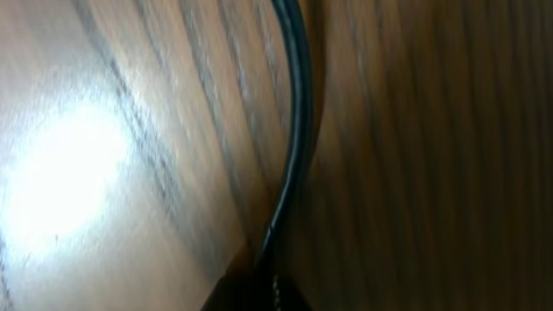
The surface at (437, 306) and the surface at (158, 30) sit about 0.095 m from each other.
From the look of it, the surface at (512, 191) is 0.092 m from the camera.
In this image, the depth of the surface at (503, 261) is roughly 0.097 m.
Measured point to point, the surface at (165, 204) and the surface at (300, 57) are 0.045 m apart.
The distance between the lens and the surface at (300, 57) is 0.079 m.
Measured from the camera, the closer of the surface at (437, 306) and the surface at (158, 30) is the surface at (158, 30).
The surface at (165, 204) lies at roughly 0.087 m from the camera.
From where the picture was taken, the surface at (271, 51) is about 0.080 m away.
